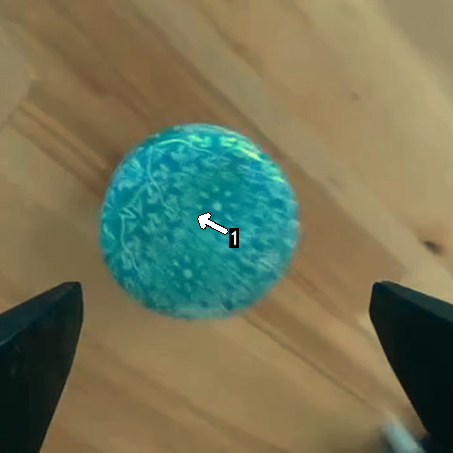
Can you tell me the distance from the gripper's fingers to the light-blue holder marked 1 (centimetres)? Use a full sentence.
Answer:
The gap between the jaw tips and the light-blue holder marked 1 is about 2.6 centimeters.
